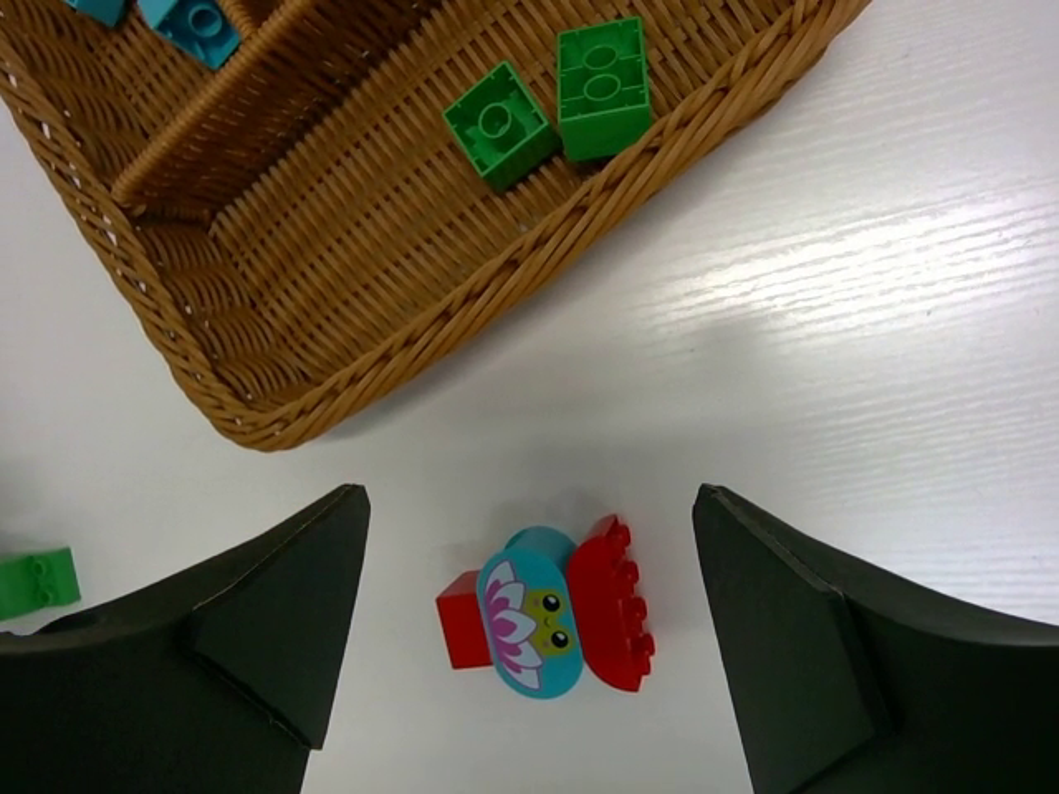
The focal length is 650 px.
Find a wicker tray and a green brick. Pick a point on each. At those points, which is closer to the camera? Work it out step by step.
Wicker tray: at (285, 210), depth ≈ 29.5 cm
Green brick: at (604, 90), depth ≈ 23.2 cm
Compare the depths: 23.2 < 29.5
Closer to the camera: green brick
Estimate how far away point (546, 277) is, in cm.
21.4
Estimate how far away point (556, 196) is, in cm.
26.1
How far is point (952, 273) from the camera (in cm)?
23.3
